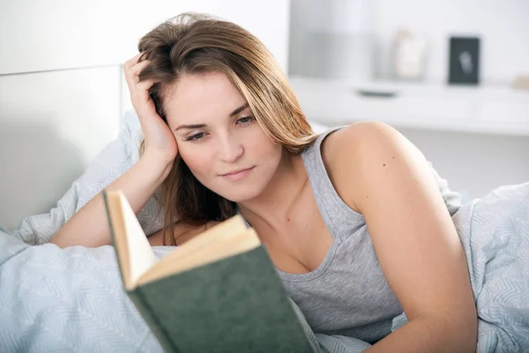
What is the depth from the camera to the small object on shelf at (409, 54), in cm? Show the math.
Edge pixels: (406, 28), (406, 80)
True size across the view ≈ 25.4 cm
Size in the image = 80 - 28 = 52 px
Focal length ≈ 670 px
Depth = focal length × true size / size in the image = 670 × 25.4 / 52 = 327.3 cm
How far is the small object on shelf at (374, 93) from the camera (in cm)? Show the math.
Edge pixels: (357, 92), (396, 95)
True size across the view ≈ 18.9 cm
Size in the image = √((396 - 357)² + (95 - 92)²) = 39 px
Depth = focal length × true size / size in the image = 670 × 18.9 / 39 = 324.7 cm
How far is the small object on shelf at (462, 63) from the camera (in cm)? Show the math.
Edge pixels: (464, 36), (463, 84)
True size across the view ≈ 22.9 cm
Size in the image = √((464 - 463)² + (84 - 36)²) = 48 px
Depth = focal length × true size / size in the image = 670 × 22.9 / 48 = 319.6 cm
